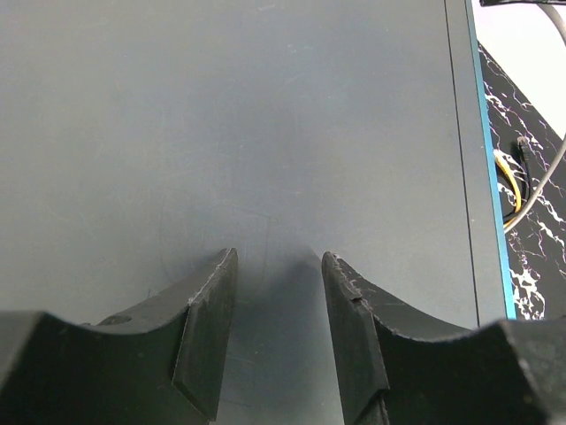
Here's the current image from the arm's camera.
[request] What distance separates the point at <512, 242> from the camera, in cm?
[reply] I'd say 54.8 centimeters.
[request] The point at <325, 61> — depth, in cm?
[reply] The point at <325, 61> sits about 19.6 centimeters away.
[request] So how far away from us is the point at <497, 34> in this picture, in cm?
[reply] Somewhere near 64.9 centimeters.
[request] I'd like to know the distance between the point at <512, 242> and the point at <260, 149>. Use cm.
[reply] The distance is about 53.8 centimeters.
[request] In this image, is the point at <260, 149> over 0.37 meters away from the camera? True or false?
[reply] False
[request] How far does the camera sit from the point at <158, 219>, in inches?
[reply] Estimated at 6.1 inches.
